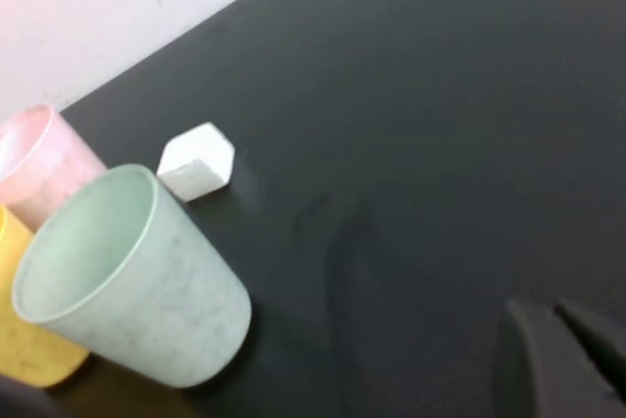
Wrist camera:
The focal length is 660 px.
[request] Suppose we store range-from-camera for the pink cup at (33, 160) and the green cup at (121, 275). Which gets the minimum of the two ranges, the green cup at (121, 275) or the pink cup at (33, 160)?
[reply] the green cup
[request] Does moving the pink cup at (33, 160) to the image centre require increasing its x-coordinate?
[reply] yes
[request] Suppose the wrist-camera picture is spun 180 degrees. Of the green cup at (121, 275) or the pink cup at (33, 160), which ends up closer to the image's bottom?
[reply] the pink cup
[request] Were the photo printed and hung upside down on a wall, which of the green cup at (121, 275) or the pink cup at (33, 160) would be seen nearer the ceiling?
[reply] the green cup
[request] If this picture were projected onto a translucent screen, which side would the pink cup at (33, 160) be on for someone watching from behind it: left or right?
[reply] right
